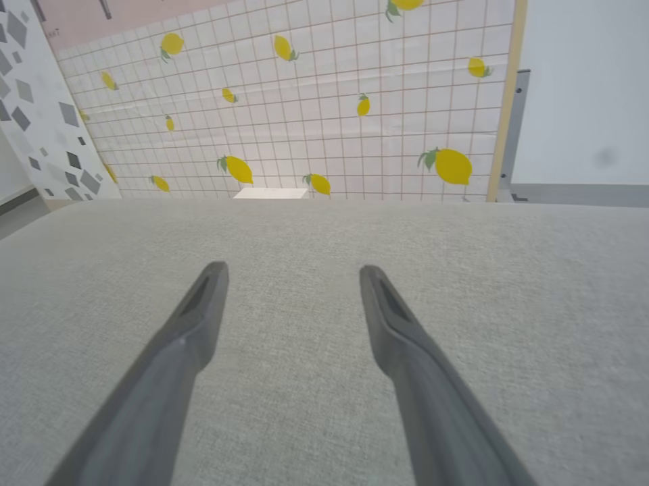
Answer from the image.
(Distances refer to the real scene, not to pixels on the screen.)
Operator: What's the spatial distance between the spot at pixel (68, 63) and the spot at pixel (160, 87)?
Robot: 35.1 centimetres
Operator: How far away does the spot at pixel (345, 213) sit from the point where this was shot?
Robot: 36.3 centimetres
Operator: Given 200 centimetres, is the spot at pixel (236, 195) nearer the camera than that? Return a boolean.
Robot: True
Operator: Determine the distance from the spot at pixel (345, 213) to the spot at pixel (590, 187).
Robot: 87.1 centimetres
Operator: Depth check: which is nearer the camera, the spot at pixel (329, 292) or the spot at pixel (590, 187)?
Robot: The spot at pixel (329, 292)
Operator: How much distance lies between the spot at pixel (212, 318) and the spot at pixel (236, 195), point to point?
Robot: 93.8 centimetres
